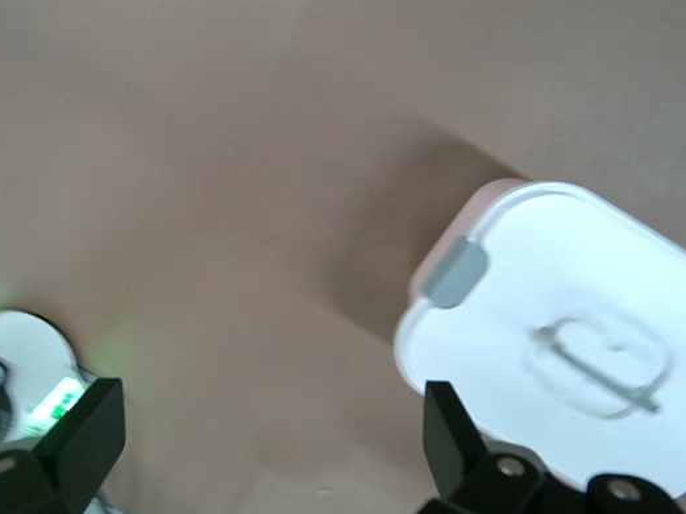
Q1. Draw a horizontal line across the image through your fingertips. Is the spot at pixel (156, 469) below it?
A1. Yes.

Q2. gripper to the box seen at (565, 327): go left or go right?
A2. Right.

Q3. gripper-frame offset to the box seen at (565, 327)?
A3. 24.2 cm right, 6.4 cm down, 28.4 cm forward.

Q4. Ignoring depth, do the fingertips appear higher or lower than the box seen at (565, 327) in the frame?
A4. Lower.

